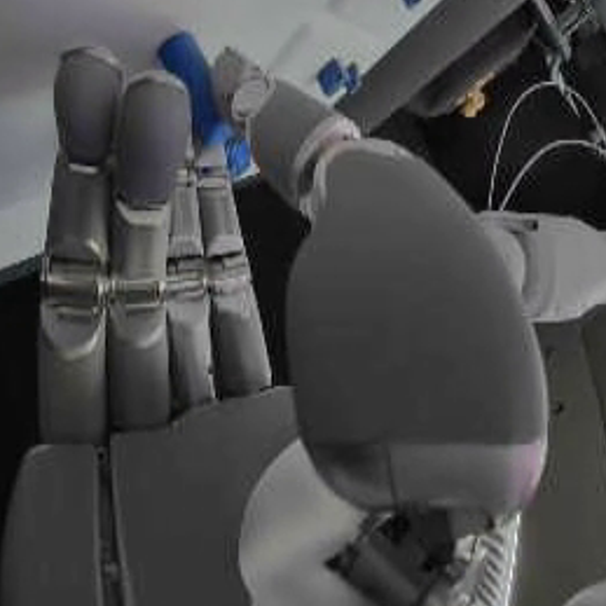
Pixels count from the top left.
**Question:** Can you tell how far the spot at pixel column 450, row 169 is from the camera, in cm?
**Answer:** 258.4 cm

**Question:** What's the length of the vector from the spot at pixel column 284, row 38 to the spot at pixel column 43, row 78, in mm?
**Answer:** 134 mm

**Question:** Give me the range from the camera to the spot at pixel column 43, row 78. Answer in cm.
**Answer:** 7.5 cm

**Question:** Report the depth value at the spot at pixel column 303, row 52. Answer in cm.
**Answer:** 18.2 cm

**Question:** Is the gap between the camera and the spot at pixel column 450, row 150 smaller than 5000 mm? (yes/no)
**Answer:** Yes

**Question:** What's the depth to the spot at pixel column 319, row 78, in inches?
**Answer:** 8.4 in

